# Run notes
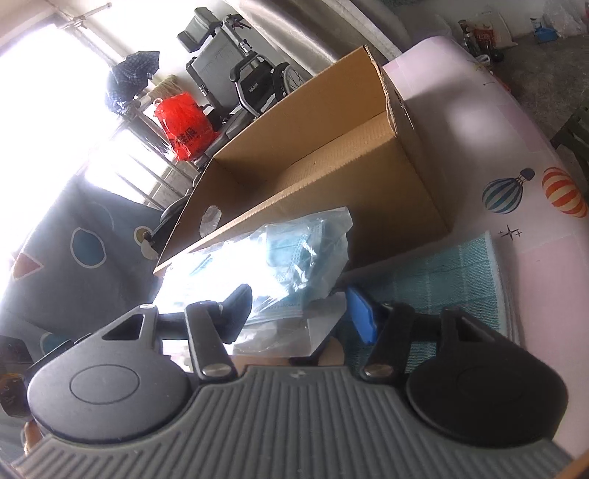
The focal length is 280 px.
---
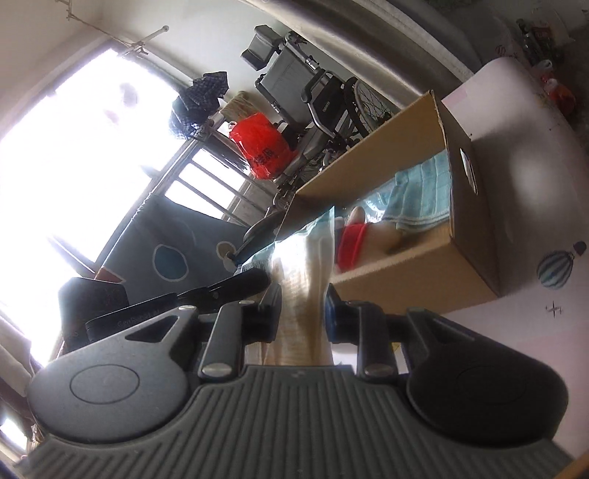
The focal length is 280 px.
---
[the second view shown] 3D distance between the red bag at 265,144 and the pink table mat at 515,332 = 139.9 cm.
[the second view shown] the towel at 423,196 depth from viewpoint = 40.3 cm.
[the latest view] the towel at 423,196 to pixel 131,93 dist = 245.6 cm.
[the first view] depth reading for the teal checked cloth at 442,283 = 20.1 cm.
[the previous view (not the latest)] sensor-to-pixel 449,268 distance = 20.3 cm.
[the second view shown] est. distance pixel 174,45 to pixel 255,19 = 87.9 cm.
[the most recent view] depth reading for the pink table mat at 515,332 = 18.7 cm.
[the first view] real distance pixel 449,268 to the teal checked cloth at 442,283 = 1.5 cm.
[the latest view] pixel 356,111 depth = 128.6 cm.
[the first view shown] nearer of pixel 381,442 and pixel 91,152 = Pixel 381,442.
